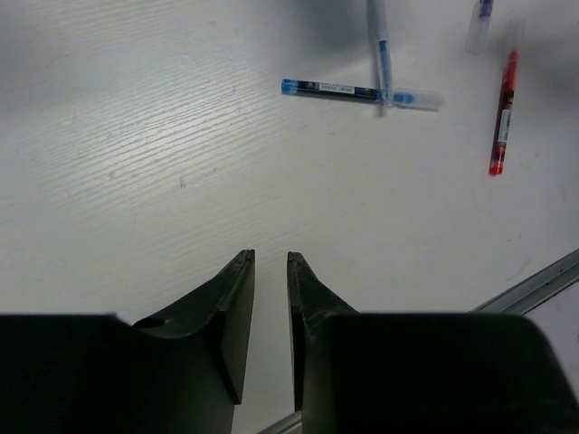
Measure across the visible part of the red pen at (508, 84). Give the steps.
Actual size: about 14.6 cm
Edges: (497, 174), (516, 21)
Size in the image = sqrt((516 - 497)^2 + (174 - 21)^2) = 154 px
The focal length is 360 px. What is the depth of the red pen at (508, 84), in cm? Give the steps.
Distance = focal length * actual size / size in the image = 360 * 14.6 / 154 = 34.1 cm
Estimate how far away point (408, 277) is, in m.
0.31
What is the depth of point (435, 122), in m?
0.31
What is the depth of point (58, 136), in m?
0.24
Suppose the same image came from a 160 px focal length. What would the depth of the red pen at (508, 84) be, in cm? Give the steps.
Distance = focal length * actual size / size in the image = 160 * 14.6 / 154 = 15.2 cm
